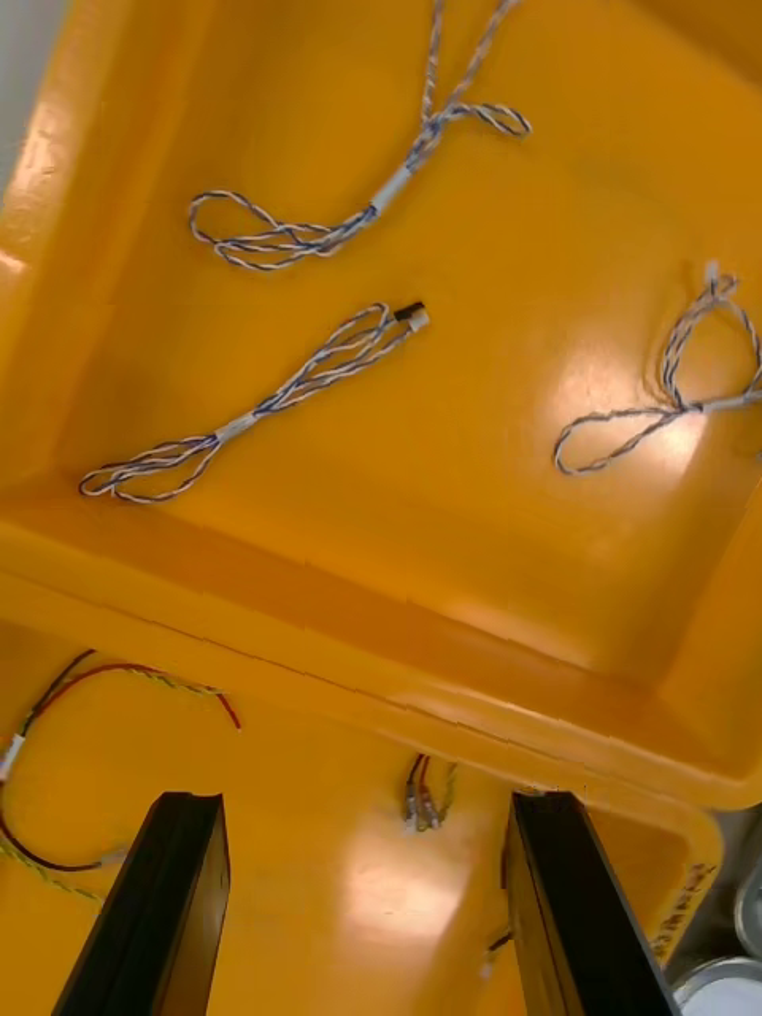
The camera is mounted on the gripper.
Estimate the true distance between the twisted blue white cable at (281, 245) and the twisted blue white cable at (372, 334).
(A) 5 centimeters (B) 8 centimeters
A
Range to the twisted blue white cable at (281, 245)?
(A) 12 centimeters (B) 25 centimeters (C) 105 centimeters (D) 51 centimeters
B
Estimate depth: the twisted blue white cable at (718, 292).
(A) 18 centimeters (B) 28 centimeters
B
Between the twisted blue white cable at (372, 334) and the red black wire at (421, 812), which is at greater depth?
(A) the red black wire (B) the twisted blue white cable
A
